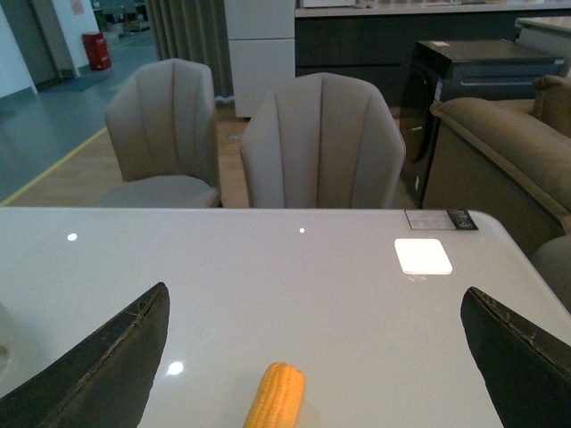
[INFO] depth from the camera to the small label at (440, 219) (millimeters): 762
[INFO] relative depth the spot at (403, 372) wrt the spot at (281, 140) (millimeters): -576
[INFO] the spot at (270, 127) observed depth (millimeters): 1011
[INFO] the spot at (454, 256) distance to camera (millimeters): 667
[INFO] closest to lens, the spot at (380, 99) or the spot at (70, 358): spot at (70, 358)
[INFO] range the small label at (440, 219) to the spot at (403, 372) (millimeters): 402
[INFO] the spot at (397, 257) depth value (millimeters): 671
